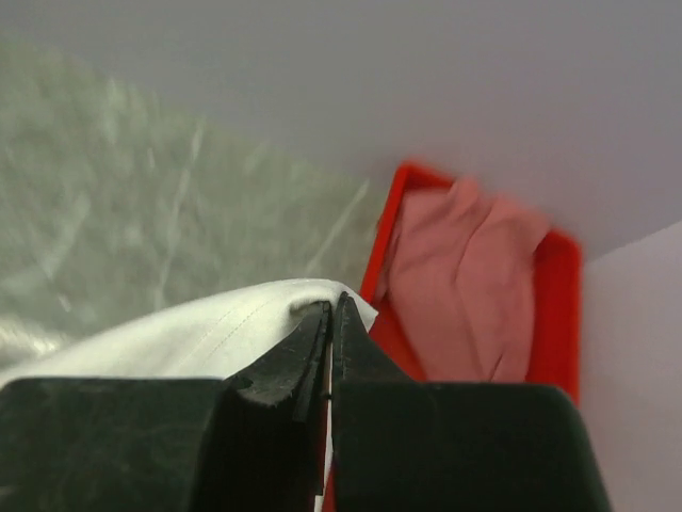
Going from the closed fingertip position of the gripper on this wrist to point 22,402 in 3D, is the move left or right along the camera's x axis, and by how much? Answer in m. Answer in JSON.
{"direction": "left", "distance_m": 0.020}

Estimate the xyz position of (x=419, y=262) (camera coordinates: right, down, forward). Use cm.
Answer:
(8.7, 1.1, 52.6)

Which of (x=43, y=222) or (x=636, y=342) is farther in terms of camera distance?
(x=636, y=342)

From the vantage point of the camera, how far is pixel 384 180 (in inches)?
23.49

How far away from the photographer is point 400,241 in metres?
0.515

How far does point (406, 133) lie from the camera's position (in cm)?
51.2

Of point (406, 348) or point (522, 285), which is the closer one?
point (406, 348)

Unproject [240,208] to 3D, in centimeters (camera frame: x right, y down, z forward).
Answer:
(-13.9, -5.8, 53.4)

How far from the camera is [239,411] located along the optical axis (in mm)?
39

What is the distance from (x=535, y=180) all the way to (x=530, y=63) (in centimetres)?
17.1

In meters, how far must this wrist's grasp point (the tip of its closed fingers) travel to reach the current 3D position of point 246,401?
0.109

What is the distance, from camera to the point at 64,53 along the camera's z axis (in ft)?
1.739

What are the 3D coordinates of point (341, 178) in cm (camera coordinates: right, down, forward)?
(-1.2, -10.8, 60.1)

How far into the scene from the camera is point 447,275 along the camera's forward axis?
53.9cm

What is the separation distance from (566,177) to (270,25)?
0.385 m

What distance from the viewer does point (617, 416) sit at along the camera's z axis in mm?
503

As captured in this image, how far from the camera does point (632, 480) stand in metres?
0.459

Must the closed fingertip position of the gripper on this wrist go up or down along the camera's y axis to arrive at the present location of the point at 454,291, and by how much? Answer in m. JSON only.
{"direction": "down", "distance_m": 0.030}

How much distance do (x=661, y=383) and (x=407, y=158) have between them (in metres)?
0.396

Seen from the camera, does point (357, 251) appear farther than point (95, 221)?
Yes

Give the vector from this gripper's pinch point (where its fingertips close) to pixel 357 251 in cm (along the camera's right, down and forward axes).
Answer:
(1.6, -2.2, 41.6)

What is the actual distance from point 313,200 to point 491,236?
0.805 feet

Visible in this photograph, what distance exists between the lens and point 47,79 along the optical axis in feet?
1.694

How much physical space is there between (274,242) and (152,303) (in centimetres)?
15.7

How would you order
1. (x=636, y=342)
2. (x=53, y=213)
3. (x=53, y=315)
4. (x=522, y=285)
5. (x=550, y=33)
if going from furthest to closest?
(x=522, y=285) → (x=636, y=342) → (x=53, y=213) → (x=53, y=315) → (x=550, y=33)

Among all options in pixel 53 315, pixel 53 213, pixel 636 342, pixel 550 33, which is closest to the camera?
pixel 550 33

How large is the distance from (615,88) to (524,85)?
0.268ft
